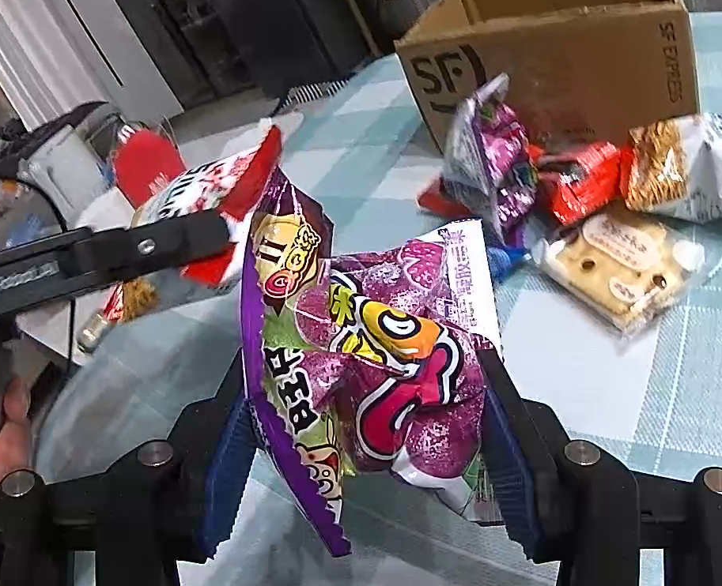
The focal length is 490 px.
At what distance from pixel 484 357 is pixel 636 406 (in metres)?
0.135

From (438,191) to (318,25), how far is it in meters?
2.258

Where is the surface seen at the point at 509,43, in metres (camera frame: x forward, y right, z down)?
(0.295, 0.104, -0.172)

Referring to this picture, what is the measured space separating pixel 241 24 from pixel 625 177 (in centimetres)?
270.5

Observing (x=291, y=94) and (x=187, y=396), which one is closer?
(x=187, y=396)

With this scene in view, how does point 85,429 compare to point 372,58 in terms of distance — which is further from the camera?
point 372,58

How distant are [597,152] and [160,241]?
244 millimetres

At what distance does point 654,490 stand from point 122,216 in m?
0.811

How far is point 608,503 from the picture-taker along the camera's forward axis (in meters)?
0.065

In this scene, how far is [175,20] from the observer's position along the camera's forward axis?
2.613 m

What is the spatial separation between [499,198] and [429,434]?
21.8 cm

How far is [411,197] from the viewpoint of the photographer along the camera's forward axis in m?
0.398

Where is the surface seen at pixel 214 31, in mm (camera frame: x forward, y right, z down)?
(2566, -909, -1583)

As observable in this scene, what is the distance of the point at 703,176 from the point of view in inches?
8.54

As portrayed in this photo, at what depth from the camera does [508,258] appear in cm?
27.9

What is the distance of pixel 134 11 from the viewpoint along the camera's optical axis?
2647 mm

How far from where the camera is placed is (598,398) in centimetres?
21.2

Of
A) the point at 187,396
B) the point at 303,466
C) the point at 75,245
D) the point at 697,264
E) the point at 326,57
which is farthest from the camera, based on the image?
the point at 326,57

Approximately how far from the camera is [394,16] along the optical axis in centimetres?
206.4

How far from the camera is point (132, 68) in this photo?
121.89 inches

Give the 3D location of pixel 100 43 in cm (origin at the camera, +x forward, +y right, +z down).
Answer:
(298.3, -203.6, -187.1)

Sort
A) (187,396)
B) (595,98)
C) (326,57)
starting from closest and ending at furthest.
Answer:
1. (595,98)
2. (187,396)
3. (326,57)

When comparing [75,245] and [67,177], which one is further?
[67,177]
